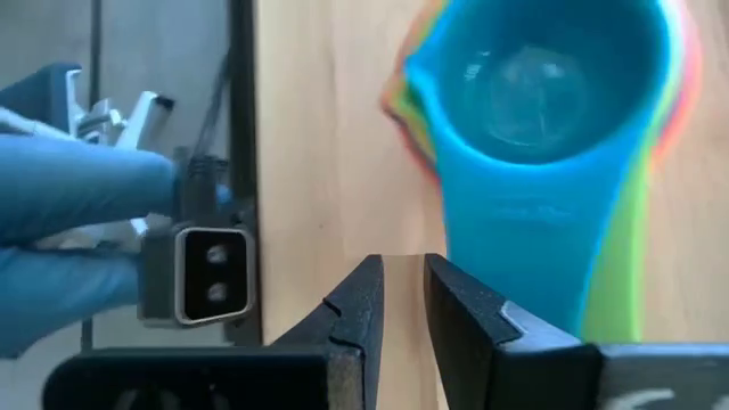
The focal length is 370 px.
1. Is the spot at (x=47, y=38) located more distant from the camera compared to the spot at (x=375, y=251)?
yes
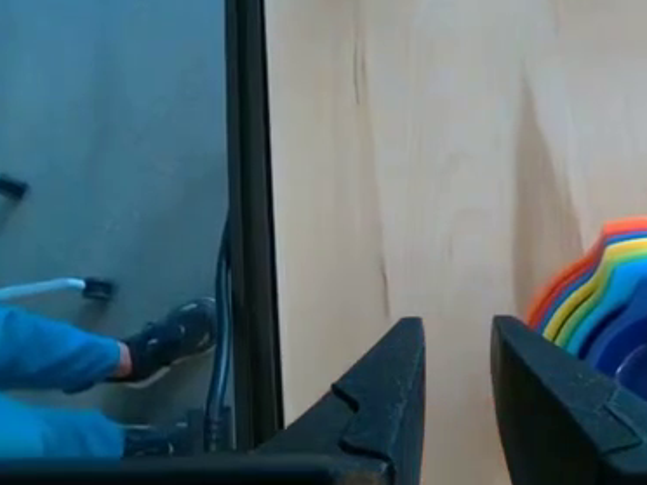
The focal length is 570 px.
2. Is the spot at (x=593, y=152) located more distant from the camera compared to the black frame rail seen at (x=242, y=190)?
no
